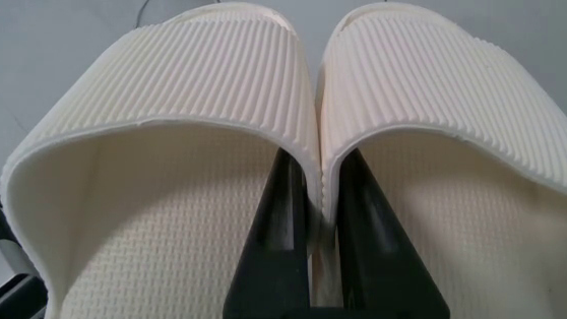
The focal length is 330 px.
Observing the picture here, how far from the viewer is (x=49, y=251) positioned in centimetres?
11.9

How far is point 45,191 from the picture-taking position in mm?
117

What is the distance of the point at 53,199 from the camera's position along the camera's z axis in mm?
121

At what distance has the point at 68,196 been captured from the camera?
126mm

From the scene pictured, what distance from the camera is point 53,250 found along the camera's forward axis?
0.398 ft

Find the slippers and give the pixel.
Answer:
[316,145]

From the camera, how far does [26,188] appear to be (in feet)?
0.358
